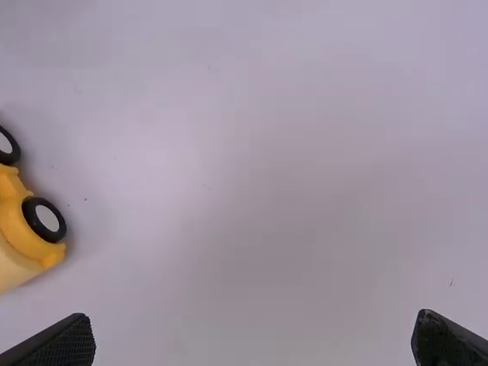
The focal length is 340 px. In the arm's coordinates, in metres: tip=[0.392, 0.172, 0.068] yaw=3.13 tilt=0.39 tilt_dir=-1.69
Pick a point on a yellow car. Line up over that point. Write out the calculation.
Yellow car: at (20, 228)
Where the gripper would land: (244, 257)
Offset right in the picture ≈ -0.109 m
Offset up in the picture ≈ 0.023 m
Picture right, in the arm's axes = (cos(yaw), sin(yaw)) = (cos(3.13), sin(3.13)) = (-1.000, 0.012)
Picture up, in the arm's axes = (-sin(yaw), cos(yaw)) = (-0.012, -1.000)
Move = offset right × picture right + offset up × picture up = -0.109 × (-1.000, 0.012) + 0.023 × (-0.012, -1.000) = (0.109, -0.024) m
Target = tip + move = (0.392, 0.172) + (0.109, -0.024) = (0.501, 0.148) m
Length of the move = √(0.109² + (-0.024)²) = 0.112 m
Lined up to begin with (within 0.02 m)? 0.112 ≥ 0.02, so no
